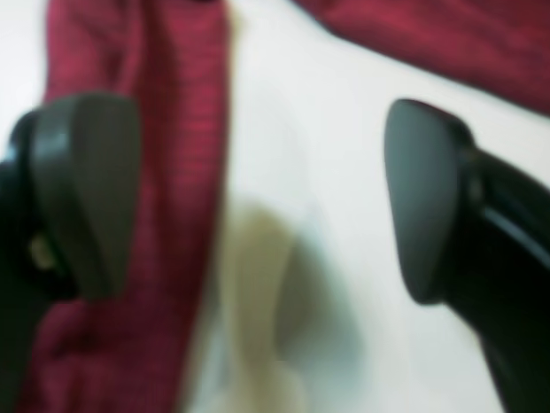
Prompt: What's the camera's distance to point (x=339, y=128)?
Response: Its depth is about 17 cm.

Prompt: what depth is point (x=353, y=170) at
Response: Its depth is about 16 cm.

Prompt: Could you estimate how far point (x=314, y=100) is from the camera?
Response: It's roughly 17 cm from the lens.

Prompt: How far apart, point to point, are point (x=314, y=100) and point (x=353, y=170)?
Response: roughly 3 cm

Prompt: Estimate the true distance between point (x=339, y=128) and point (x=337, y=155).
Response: Roughly 1 cm.

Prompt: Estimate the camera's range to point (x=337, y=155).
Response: Estimated at 17 cm.

